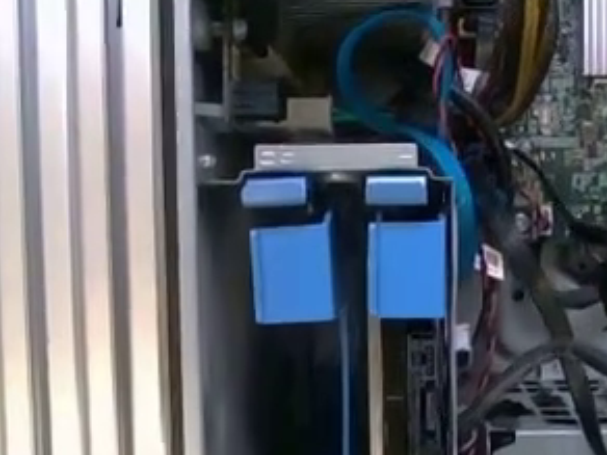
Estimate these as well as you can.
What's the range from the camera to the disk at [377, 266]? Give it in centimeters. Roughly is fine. 22 centimeters.
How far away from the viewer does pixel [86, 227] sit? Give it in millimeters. 401 millimeters.
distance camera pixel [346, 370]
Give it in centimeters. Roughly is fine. 25 centimeters.
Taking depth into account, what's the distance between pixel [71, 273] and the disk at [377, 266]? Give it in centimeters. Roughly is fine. 22 centimeters.
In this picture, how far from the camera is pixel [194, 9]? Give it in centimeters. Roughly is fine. 22 centimeters.
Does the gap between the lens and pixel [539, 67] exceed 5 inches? Yes.
